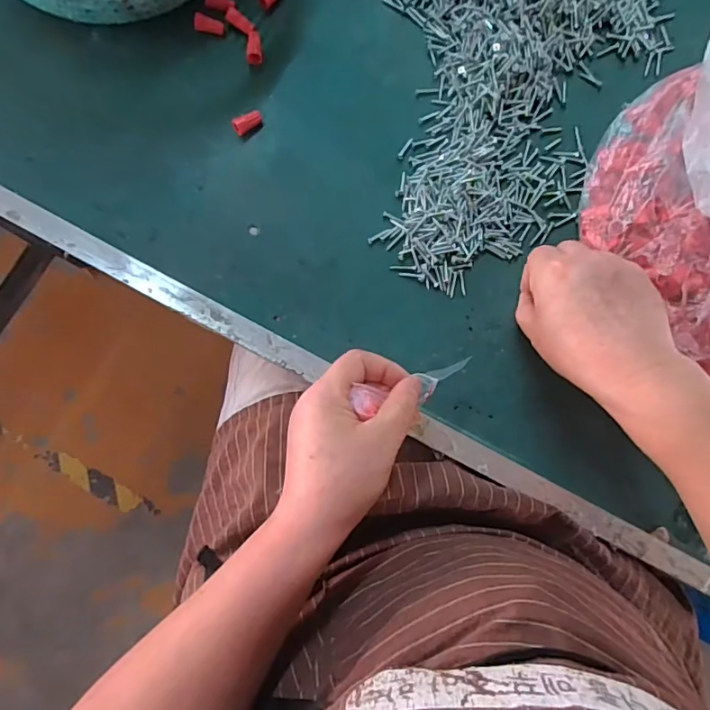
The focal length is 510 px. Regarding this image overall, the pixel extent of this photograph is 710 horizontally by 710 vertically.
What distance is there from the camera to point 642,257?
1.208 feet

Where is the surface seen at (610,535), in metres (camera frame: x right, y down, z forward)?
(0.199, 0.141, 0.394)

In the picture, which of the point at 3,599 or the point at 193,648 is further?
the point at 3,599

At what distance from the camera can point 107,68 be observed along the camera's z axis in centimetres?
39.5

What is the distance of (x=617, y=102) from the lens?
42.2cm

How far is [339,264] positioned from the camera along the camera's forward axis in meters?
0.399

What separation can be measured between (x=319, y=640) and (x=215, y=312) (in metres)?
0.238

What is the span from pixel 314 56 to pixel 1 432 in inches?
41.07

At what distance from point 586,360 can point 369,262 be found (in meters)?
0.176

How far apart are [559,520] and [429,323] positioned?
17.9 centimetres

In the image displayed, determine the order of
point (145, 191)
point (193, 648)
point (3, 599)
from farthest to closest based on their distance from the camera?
point (3, 599) → point (145, 191) → point (193, 648)

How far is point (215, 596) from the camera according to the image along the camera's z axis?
0.915ft

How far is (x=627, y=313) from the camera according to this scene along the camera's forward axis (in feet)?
1.015

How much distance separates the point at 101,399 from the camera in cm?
112.1

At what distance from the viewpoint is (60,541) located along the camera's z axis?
1.069 meters

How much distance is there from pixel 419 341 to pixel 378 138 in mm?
167

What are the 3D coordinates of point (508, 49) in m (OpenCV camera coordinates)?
(0.121, -0.241, 0.394)

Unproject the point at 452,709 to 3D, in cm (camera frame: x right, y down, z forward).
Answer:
(4.0, 14.6, 21.0)

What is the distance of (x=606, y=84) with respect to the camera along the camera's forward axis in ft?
1.385

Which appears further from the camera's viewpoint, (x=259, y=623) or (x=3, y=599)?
(x=3, y=599)

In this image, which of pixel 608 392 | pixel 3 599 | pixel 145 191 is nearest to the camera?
pixel 608 392

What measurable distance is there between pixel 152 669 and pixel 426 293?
29.8 centimetres

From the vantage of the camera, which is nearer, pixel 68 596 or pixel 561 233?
pixel 561 233
